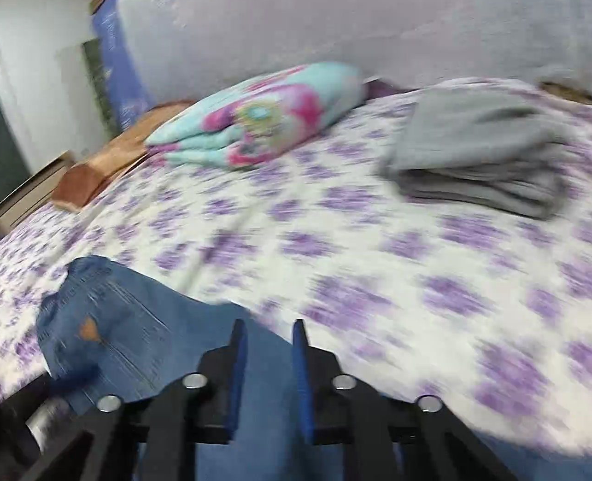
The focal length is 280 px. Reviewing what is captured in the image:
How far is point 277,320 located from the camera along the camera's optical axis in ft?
0.771

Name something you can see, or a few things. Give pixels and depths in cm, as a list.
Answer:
- jeans [120, 335]: 21.2 cm

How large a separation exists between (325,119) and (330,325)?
0.462m

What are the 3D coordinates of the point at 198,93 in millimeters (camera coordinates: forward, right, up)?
(916, -351, 557)

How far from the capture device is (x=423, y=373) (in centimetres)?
16.7

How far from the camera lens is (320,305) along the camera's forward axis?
9.38 inches

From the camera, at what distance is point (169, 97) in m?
0.959

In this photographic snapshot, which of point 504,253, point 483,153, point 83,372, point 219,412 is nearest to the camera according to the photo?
point 219,412

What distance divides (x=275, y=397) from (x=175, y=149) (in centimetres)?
59.4

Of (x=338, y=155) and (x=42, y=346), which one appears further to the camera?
(x=338, y=155)

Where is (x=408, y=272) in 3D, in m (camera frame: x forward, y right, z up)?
(0.244, 0.104, -0.027)

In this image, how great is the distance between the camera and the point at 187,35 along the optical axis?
747 millimetres

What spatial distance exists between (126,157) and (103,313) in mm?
614

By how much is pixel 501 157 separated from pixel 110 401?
1.235ft

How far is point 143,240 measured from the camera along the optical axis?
369 millimetres

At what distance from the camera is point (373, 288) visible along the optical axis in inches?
9.42

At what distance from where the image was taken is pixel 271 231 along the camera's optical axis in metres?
0.334

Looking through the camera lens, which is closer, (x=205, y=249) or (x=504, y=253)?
(x=504, y=253)
